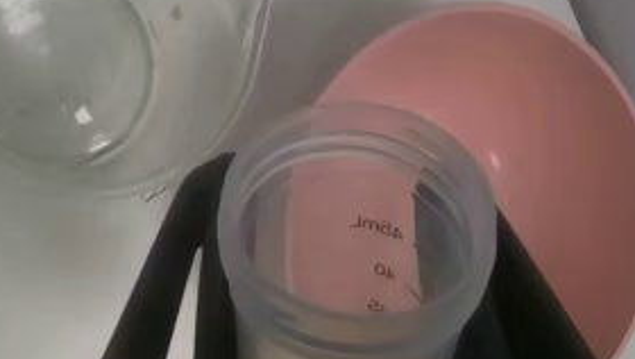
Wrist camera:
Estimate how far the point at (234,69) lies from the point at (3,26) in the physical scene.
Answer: 9 centimeters
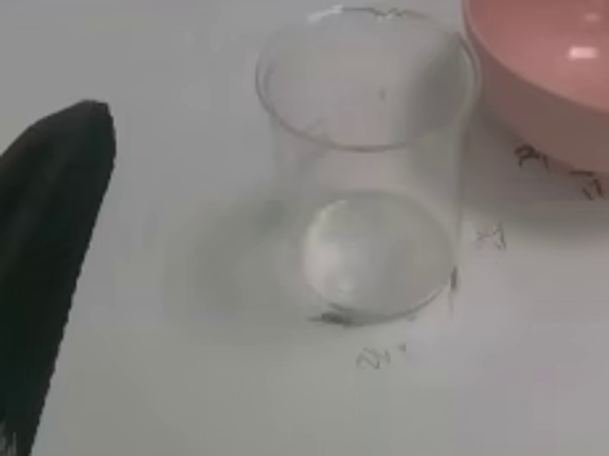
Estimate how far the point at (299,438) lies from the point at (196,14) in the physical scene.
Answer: 28 centimeters
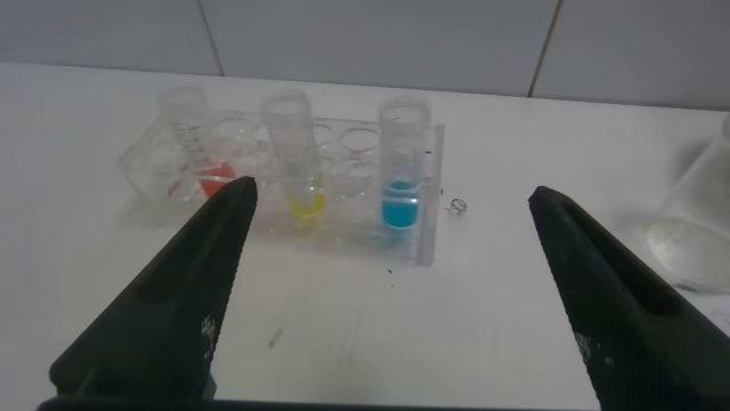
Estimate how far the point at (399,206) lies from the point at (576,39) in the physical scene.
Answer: 29 centimeters
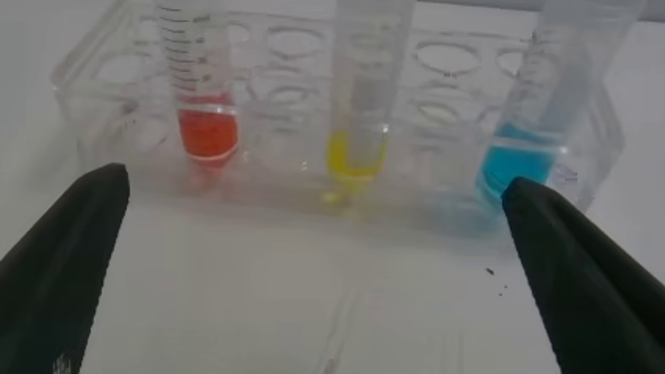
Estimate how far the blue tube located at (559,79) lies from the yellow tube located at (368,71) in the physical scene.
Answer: 7 centimeters
